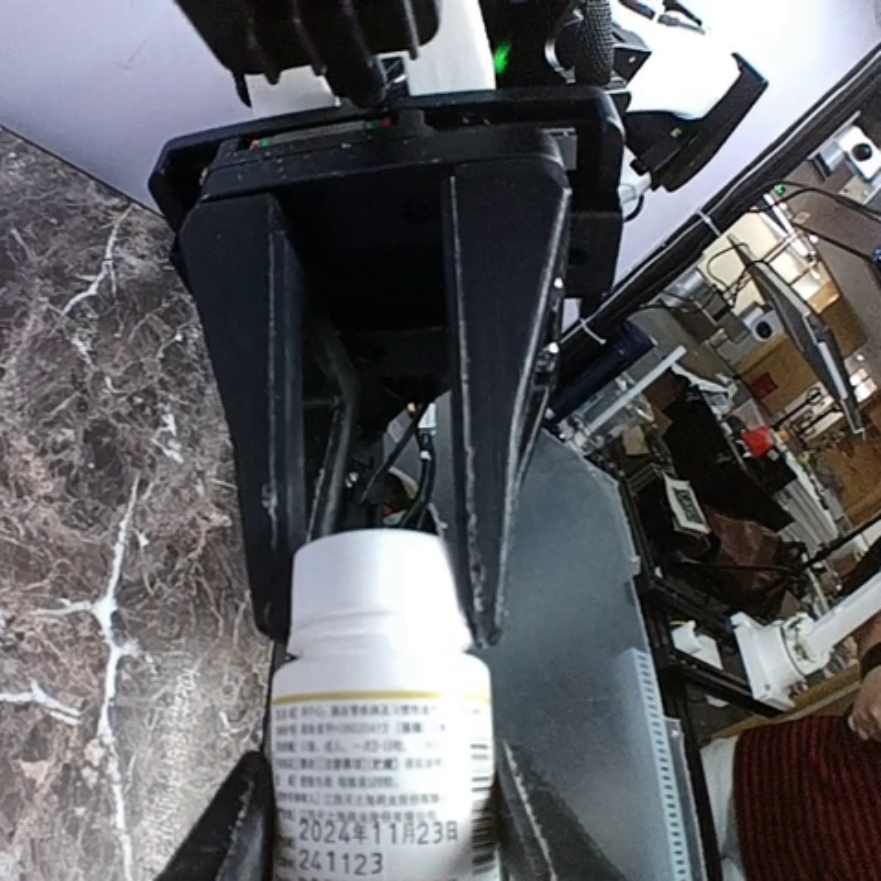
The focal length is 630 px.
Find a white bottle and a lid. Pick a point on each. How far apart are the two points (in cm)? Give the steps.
White bottle: pixel (380, 738), depth ≈ 7.5 cm
Lid: pixel (373, 573), depth ≈ 9.1 cm
Offset in the image plane ≈ 1.9 cm
Depth offset = 9.1 − 7.5 = 1.6 cm
Total distance = √(offset in the image plane² + depth offset²) = √(1.9² + 1.6²) = 2.5 cm
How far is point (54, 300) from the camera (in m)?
0.441
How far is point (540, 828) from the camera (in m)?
0.066
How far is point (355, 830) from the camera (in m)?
0.069
